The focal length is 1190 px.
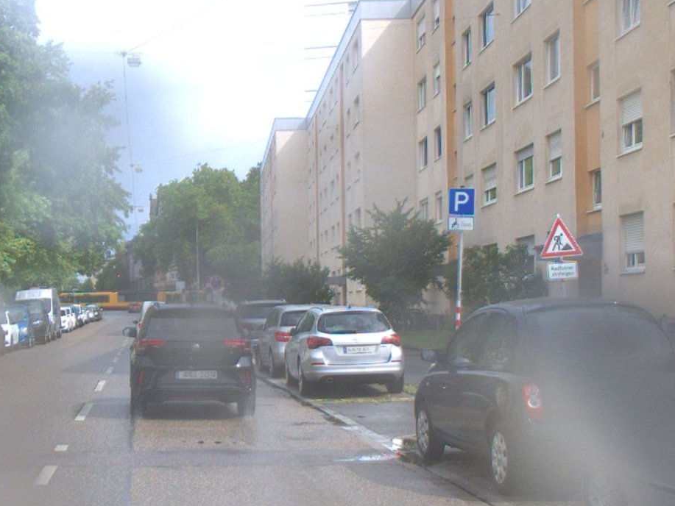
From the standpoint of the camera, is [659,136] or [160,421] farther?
[659,136]

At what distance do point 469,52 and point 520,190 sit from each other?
30.3ft

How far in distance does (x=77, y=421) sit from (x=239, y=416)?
231cm

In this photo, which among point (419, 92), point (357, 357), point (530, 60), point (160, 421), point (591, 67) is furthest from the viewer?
point (419, 92)

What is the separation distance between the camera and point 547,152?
3704 cm

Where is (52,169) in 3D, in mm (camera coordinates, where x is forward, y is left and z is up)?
(32009, 7770, 2190)

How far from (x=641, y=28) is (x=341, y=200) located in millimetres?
42685

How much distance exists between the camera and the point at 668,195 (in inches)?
1077

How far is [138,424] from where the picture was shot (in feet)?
50.0

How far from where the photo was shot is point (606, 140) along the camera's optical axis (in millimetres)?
31393

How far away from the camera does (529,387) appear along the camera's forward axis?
9.43 m

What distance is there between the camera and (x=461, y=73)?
1933 inches

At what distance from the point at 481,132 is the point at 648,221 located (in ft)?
56.0

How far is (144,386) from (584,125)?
69.7 feet

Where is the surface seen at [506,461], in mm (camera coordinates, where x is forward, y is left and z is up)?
(9608, -1338, -1582)

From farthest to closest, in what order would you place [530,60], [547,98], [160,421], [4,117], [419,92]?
[419,92] → [530,60] → [547,98] → [4,117] → [160,421]

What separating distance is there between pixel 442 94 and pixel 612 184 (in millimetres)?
22519

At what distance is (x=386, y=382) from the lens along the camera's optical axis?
20.8 meters

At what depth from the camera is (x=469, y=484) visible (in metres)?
10.1

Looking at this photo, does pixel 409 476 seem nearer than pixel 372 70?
Yes

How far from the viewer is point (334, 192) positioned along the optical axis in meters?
74.1

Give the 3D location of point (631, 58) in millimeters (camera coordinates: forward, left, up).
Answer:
(29564, -6978, 4406)

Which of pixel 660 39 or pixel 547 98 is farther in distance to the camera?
pixel 547 98
